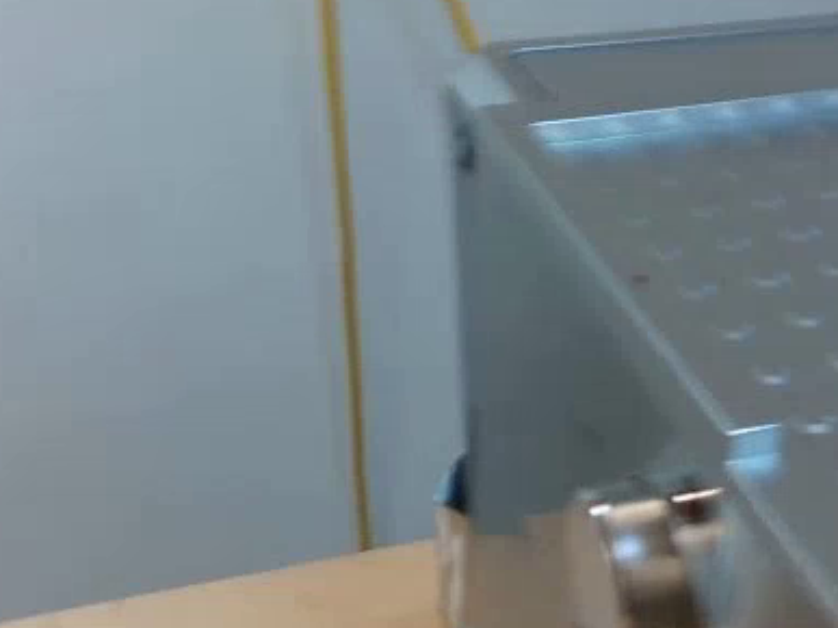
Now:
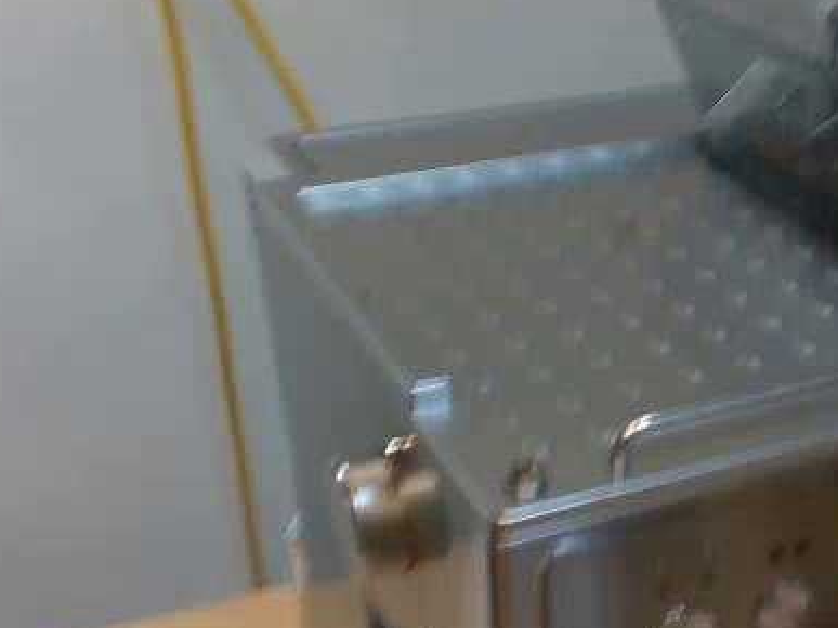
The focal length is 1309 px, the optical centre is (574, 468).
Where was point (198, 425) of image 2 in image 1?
[313, 341]
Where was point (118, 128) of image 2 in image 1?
[250, 14]
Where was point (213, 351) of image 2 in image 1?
[334, 264]
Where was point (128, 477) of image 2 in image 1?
[238, 392]
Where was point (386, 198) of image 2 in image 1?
[637, 136]
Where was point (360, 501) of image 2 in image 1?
[624, 552]
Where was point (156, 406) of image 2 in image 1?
[272, 318]
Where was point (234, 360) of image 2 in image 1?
[356, 275]
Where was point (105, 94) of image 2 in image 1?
out of view
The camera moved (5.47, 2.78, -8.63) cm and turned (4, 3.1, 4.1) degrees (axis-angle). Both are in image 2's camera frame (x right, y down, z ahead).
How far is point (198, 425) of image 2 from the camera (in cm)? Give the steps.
Same point in image 1: (313, 341)
Lens distortion: small
Corrected for the turn = (313, 341) rotated by (-4, -3.1, -4.1) degrees = (234, 453)
Disparity in x = 234 - 198 = 36 px
Pixels from centre = 234 - 574 = -340 px
Depth = (focal length × move right - pixels from centre × move ahead) / disparity = (1309 × 5.47 - (-340) × (-8.63)) / 36 = (7160.23 - 2934.2) / 36 = 4226.03 / 36 = 117.4 cm
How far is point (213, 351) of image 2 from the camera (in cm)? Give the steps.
Same point in image 1: (334, 264)
Lens distortion: small
Corrected for the turn = (334, 264) rotated by (-4, -3.1, -4.1) degrees = (251, 375)
Disparity in x = 251 - 213 = 38 px
Pixels from centre = 251 - 574 = -323 px
Depth = (focal length × move right - pixels from centre × move ahead) / disparity = (1309 × 5.47 - (-323) × (-8.63)) / 38 = (7160.23 - 2787.49) / 38 = 4372.74 / 38 = 115.1 cm
